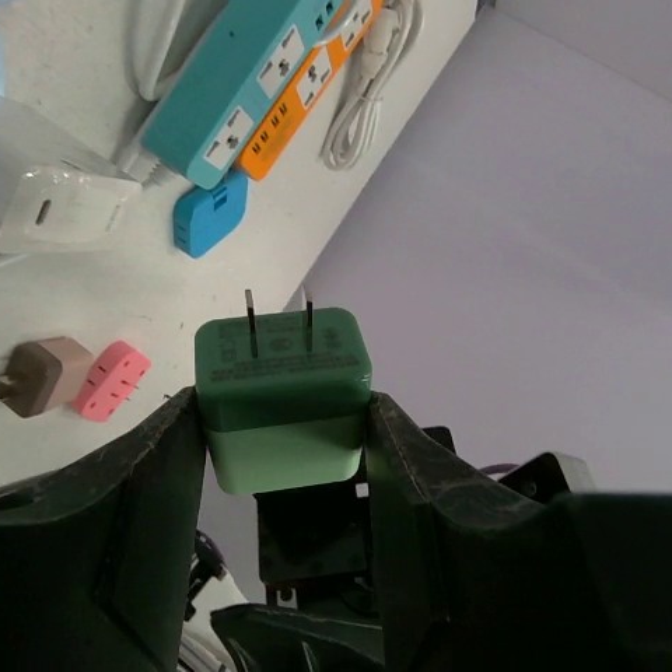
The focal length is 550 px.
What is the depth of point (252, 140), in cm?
35.1
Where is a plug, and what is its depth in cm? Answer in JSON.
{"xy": [284, 377], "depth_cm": 12.5}
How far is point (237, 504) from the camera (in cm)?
84.5
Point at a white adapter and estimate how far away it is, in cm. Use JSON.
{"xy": [30, 189], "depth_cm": 15.1}
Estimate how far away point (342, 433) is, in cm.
13.8
